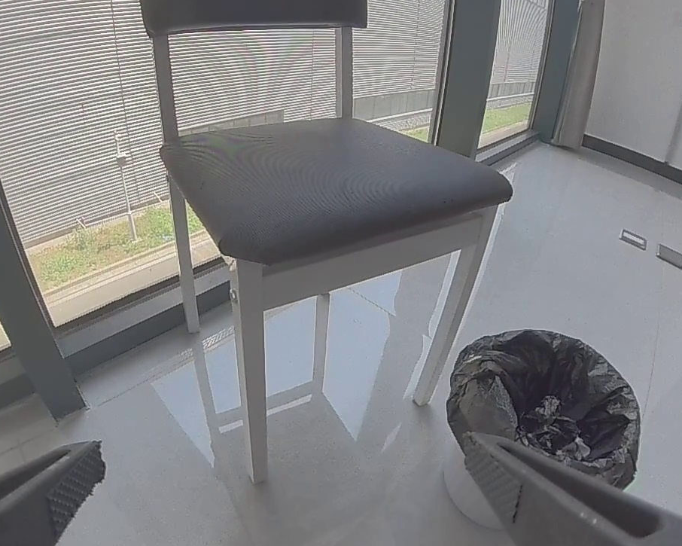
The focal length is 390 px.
Prompt: Next: the point at column 557, row 274 or the point at column 592, row 193, which is closer to the camera? Use a full sentence.
Response: Between the point at column 557, row 274 and the point at column 592, row 193, the one that comes first in depth is the point at column 557, row 274.

Prompt: How far does the point at column 585, row 4 lie from the point of view of this shot? No need to be exact. Use a full sentence.
Response: From the lens, the point at column 585, row 4 is about 196 centimeters away.

Prompt: How far is the point at column 70, row 545 from me, looking through this camera? No need to be exact. Use a full sentence.
Response: The photo places the point at column 70, row 545 at a depth of 41 centimeters.

Prompt: Depth estimate for the point at column 251, row 444, please. No need to be exact. Use a full sentence.
Response: In this image, the depth of the point at column 251, row 444 is roughly 50 centimeters.

